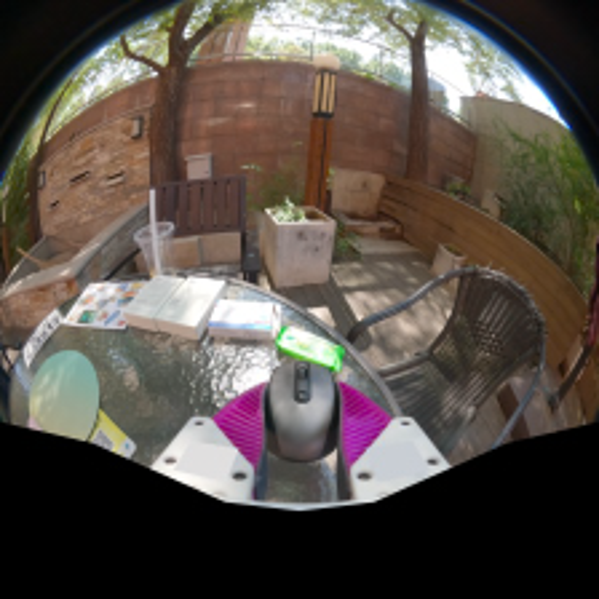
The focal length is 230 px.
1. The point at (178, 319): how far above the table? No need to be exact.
Approximately 0.03m
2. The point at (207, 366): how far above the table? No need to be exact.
Approximately 0.00m
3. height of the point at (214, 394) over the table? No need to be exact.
Approximately 0.00m
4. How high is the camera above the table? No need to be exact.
Approximately 0.25m
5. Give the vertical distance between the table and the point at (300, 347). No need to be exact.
Approximately 0.02m
